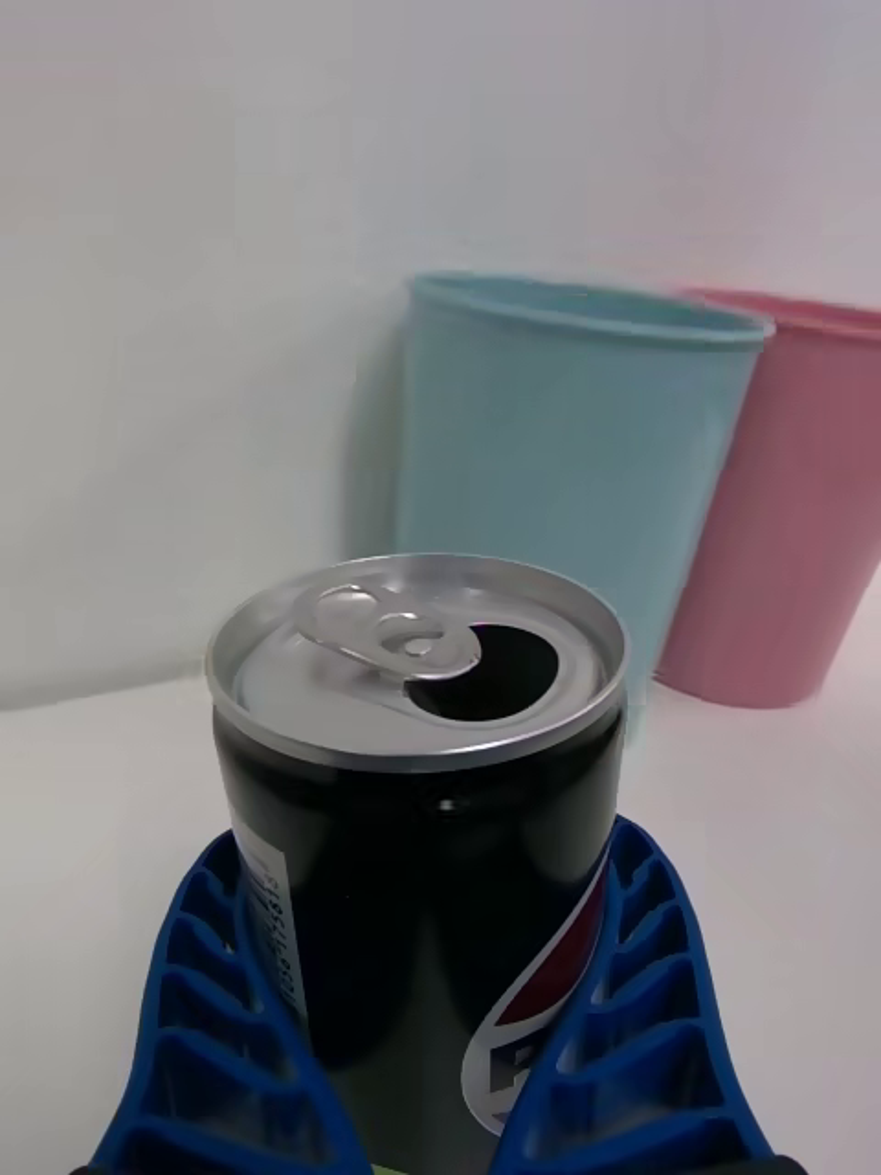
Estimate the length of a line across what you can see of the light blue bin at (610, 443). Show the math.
Physical size ≈ 14.5 cm
Opposite edges: (403, 413), (704, 517)
Apparent size = √((704 − 403)² + (517 − 413)²) = 318 px
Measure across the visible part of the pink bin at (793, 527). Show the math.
Physical size ≈ 26.4 cm
Opposite edges: (758, 706), (805, 301)
Apparent size = √((805 − 758)² + (706 − 301)²) = 408 px
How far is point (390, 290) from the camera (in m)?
0.37
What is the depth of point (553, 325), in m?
0.27
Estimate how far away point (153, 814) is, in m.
0.34
